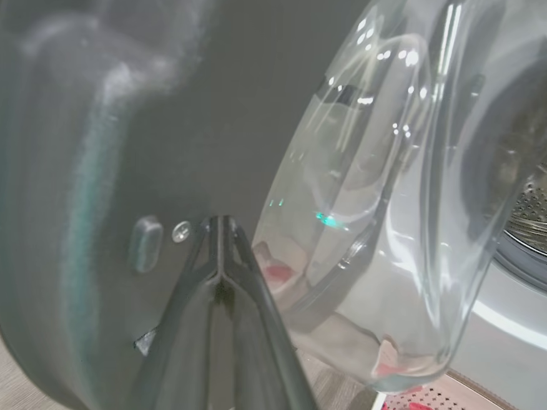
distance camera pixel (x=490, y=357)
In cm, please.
I'd say 52.4 cm.
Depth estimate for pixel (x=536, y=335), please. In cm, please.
48.3 cm.
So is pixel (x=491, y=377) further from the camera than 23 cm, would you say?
yes
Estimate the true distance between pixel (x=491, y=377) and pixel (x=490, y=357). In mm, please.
My estimate is 41 mm.
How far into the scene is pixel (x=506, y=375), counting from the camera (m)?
The depth is 0.522 m.
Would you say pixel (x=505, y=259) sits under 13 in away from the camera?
no
